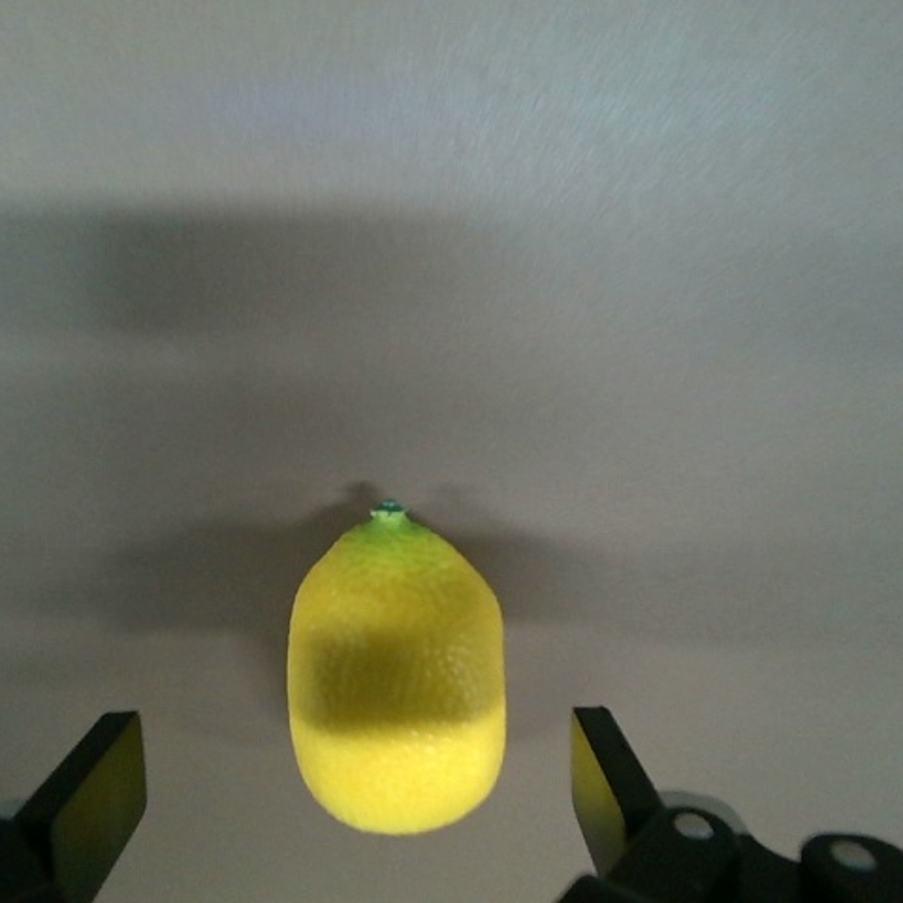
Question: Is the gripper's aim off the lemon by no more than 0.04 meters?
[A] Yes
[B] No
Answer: [A] Yes

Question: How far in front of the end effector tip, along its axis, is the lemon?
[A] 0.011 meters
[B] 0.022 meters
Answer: [A] 0.011 meters

